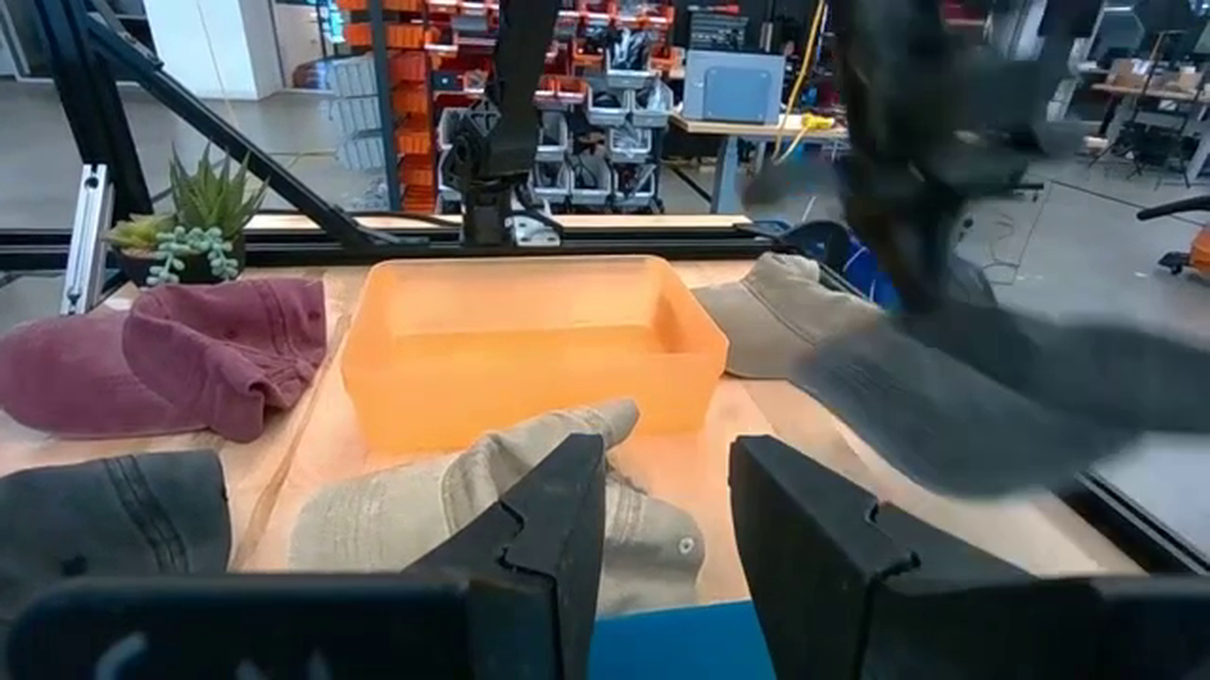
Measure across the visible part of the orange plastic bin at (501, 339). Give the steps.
Real size ≈ 25.1 cm
Opposite edges: (342, 358), (726, 346)
Size in the image = √((726 - 342)² + (358 - 346)²) = 384 px
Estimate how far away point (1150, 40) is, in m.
4.337
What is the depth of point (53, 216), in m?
2.641
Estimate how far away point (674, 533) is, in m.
0.300
